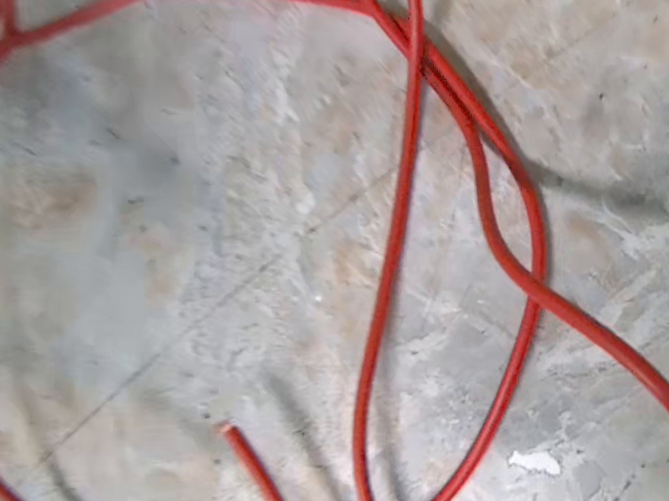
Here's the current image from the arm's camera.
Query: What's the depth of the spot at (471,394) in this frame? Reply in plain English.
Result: The spot at (471,394) sits 15.9 cm from the camera.
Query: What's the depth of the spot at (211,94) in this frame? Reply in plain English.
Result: The spot at (211,94) sits 19.7 cm from the camera.
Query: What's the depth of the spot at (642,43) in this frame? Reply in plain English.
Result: The spot at (642,43) sits 14.6 cm from the camera.
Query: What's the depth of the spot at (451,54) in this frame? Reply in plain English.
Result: The spot at (451,54) sits 16.7 cm from the camera.
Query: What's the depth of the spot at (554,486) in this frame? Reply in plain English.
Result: The spot at (554,486) sits 14.9 cm from the camera.
